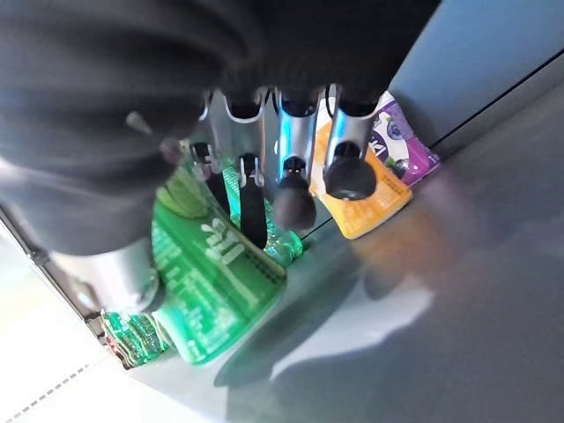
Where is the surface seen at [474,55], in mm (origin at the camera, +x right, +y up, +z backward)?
(202, 166, -273)

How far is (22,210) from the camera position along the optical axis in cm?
6.2

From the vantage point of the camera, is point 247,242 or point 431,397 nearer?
point 431,397

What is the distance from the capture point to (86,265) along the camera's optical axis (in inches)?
3.00

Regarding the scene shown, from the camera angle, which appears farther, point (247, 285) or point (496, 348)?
point (247, 285)

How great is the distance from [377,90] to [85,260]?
97mm

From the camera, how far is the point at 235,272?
0.372 feet

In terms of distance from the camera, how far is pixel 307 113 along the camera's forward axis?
12.8 centimetres

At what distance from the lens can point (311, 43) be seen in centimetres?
6.5

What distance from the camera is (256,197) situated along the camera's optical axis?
6.32 inches

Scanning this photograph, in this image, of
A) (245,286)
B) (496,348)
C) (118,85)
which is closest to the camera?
(118,85)

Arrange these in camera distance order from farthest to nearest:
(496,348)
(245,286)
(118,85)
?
(245,286)
(496,348)
(118,85)

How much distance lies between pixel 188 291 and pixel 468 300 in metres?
0.10

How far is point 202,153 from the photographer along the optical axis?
151 mm

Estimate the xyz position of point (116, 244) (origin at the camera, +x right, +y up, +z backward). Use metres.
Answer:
(-0.040, -0.005, -0.074)

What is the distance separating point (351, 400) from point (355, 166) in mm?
89

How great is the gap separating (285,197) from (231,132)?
0.04 m

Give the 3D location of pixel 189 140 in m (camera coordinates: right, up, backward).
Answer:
(-0.041, 0.044, -0.146)

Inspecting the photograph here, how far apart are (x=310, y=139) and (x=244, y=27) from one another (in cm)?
8.9

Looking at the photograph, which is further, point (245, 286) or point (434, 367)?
point (245, 286)

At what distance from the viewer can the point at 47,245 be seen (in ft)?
0.23

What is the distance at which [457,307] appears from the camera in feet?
0.29

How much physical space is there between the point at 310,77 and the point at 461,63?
0.994ft
